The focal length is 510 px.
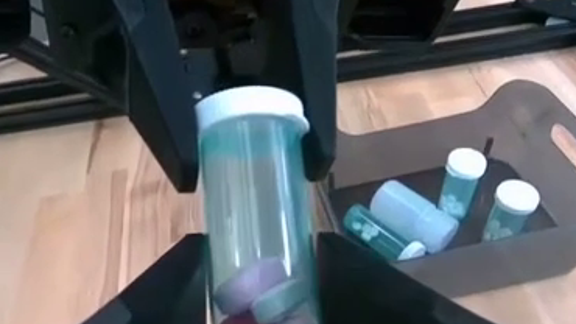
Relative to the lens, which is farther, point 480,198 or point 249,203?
point 480,198

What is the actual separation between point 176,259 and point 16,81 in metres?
0.58

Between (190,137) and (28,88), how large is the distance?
528mm

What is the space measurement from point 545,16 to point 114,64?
0.58m

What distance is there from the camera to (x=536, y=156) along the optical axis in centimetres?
43.5

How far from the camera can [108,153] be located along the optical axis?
0.50 meters

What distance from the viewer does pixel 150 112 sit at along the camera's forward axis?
0.362 feet

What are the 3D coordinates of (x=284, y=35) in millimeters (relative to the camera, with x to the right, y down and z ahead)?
(-1, -29, 118)

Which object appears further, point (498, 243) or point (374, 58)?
point (374, 58)

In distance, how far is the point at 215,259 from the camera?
3.82 inches

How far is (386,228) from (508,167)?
0.435ft

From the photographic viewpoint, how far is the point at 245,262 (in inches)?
3.71

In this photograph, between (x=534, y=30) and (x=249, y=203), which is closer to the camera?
(x=249, y=203)

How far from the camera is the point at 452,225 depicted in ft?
1.29

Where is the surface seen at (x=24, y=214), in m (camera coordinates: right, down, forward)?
(-0.252, 0.050, 0.451)

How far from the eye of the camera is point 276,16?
120mm

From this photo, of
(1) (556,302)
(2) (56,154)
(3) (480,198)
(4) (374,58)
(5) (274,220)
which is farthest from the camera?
(4) (374,58)

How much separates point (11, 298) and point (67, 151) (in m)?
0.17

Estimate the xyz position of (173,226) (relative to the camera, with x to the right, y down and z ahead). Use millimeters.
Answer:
(-102, 57, 436)

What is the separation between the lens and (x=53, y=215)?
0.45 meters

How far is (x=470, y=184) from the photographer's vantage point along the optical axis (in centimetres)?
39.7

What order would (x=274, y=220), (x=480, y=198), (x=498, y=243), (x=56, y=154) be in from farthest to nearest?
1. (x=56, y=154)
2. (x=480, y=198)
3. (x=498, y=243)
4. (x=274, y=220)

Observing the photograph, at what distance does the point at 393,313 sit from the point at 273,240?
0.102 ft
